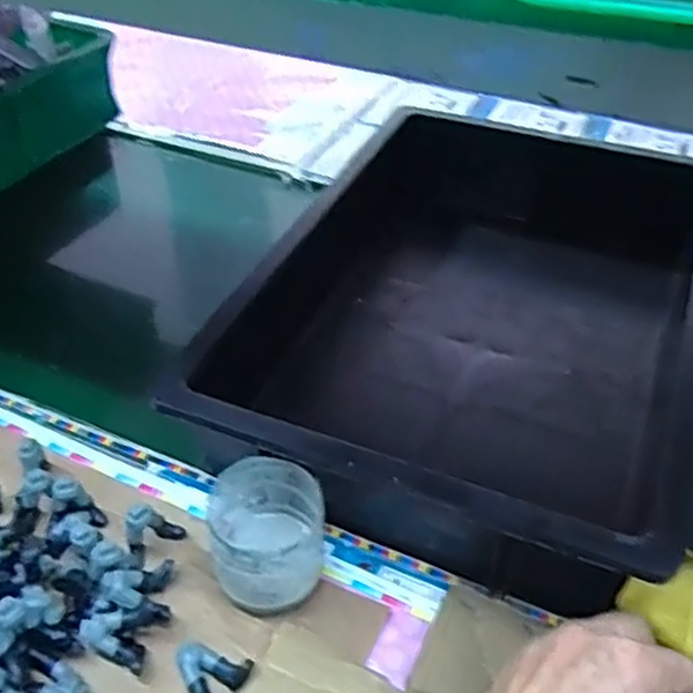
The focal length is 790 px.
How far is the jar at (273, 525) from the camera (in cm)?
46.1
